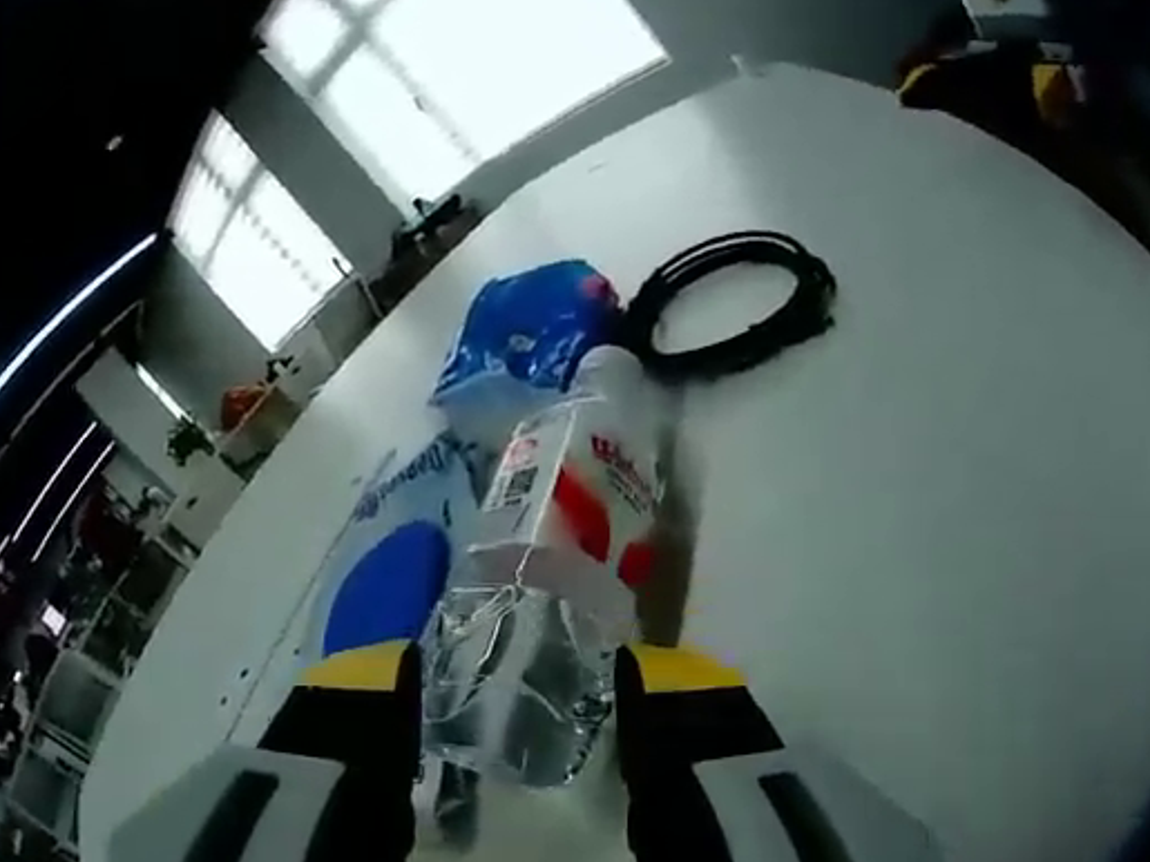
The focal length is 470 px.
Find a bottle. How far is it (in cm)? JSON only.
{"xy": [534, 617], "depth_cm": 12.1}
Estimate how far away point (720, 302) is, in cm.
27.6
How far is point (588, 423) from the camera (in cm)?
16.8
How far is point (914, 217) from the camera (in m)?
0.21
